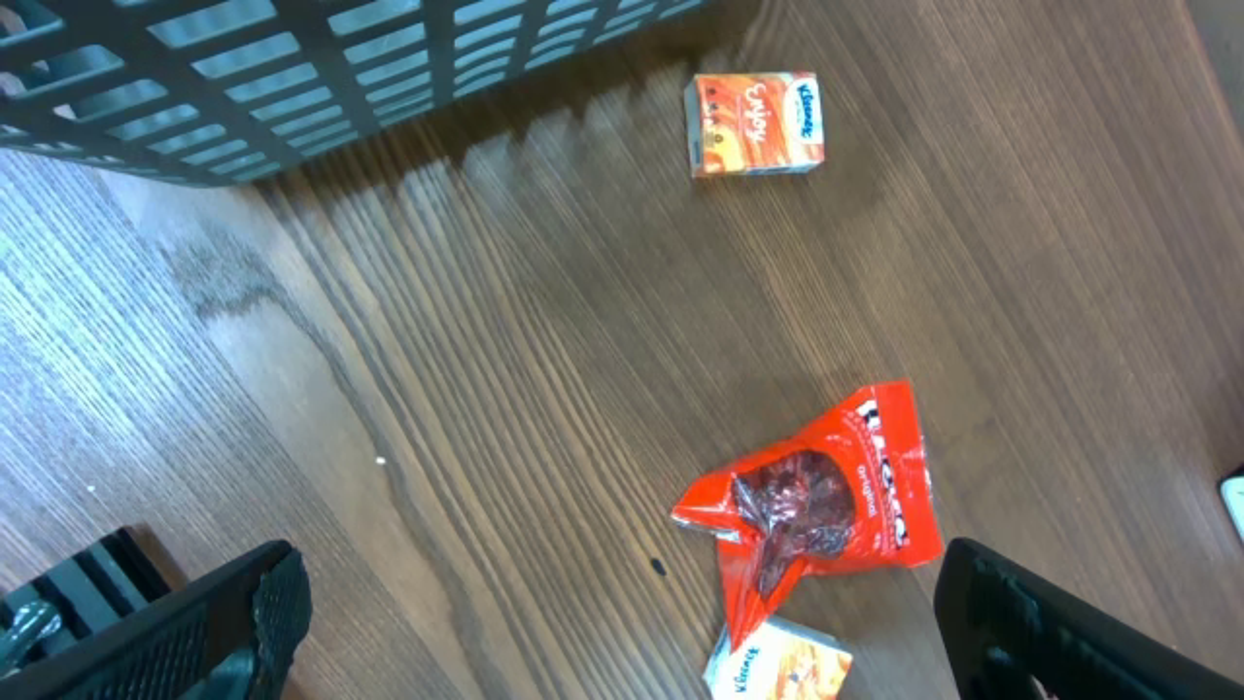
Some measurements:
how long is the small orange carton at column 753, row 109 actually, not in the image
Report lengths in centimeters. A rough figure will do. Approximately 8cm
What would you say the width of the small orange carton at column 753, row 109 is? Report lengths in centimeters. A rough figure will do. Approximately 5cm
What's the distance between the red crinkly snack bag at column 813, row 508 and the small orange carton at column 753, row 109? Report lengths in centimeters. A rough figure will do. Approximately 22cm
